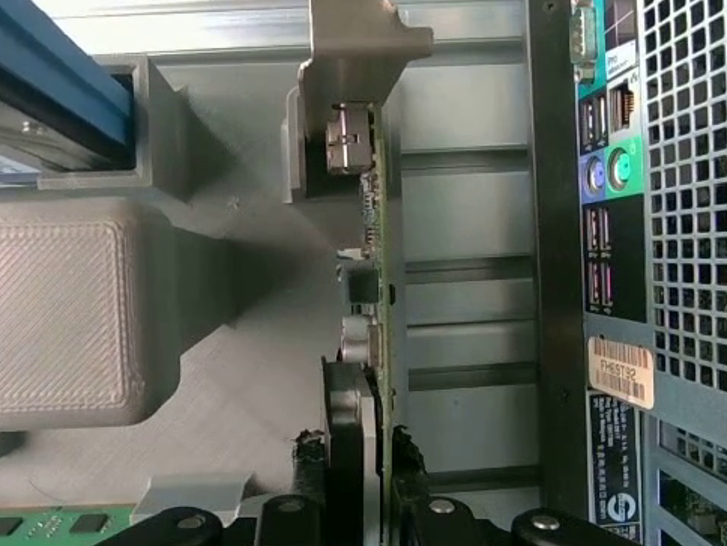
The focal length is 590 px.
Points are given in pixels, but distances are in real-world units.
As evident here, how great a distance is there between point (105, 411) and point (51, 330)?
0.012 m

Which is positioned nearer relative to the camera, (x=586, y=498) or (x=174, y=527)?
(x=174, y=527)

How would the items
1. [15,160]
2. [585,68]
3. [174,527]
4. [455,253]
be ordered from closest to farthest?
[174,527]
[15,160]
[585,68]
[455,253]

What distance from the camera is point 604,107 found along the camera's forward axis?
0.619ft

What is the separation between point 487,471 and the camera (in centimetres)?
22.4

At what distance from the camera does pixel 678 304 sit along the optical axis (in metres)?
0.157

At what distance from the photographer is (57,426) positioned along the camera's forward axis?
7.1 centimetres

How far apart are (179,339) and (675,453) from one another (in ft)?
0.578

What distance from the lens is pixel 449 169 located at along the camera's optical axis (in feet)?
0.726

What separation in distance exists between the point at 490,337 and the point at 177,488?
0.126 m

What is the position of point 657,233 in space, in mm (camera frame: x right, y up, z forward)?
(81, 11, 168)

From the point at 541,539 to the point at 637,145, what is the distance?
0.394ft

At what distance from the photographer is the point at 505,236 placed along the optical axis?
0.732 ft

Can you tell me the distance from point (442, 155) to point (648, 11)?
79 mm

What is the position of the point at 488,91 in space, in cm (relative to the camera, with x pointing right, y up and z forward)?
(4.6, 6.7, 22.2)

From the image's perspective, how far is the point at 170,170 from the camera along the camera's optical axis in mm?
186

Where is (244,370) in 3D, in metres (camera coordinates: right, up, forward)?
(-0.043, -0.035, 0.211)

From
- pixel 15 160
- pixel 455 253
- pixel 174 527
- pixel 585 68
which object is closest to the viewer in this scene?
pixel 174 527

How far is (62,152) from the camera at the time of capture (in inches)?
5.80

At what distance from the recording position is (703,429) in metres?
0.149

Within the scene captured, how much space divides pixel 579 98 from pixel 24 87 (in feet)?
0.550

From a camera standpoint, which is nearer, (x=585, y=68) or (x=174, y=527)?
(x=174, y=527)

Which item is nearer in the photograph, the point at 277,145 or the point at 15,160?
the point at 15,160
